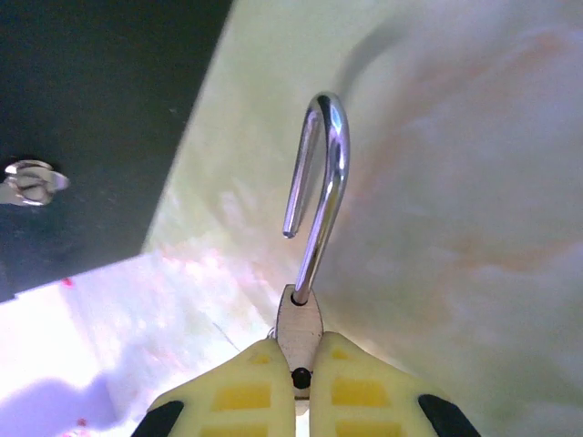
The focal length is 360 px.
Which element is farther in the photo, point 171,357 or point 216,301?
point 171,357

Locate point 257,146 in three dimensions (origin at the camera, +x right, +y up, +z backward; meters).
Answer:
(-0.012, 0.023, -0.112)

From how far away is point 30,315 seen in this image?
24.18 inches

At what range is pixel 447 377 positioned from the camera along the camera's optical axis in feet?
0.265

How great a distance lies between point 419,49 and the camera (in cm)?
6.7

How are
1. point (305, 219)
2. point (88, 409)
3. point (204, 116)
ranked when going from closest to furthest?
point (305, 219)
point (204, 116)
point (88, 409)

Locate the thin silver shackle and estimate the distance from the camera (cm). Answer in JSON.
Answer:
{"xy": [336, 171], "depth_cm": 7.0}

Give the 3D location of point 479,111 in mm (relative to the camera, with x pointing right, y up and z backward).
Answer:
(32, 19, -62)

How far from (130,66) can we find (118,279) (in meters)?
0.255

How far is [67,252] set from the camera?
0.596ft

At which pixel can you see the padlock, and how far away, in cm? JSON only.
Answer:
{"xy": [299, 320], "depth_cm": 9.3}

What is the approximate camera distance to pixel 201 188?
14.7cm

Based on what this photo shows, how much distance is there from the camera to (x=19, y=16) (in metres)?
0.078

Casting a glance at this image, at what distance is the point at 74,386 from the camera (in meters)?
0.628

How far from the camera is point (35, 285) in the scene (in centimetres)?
19.6

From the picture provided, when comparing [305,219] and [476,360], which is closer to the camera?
[476,360]

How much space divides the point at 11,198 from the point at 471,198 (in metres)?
0.143

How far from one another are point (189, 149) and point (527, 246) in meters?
0.125
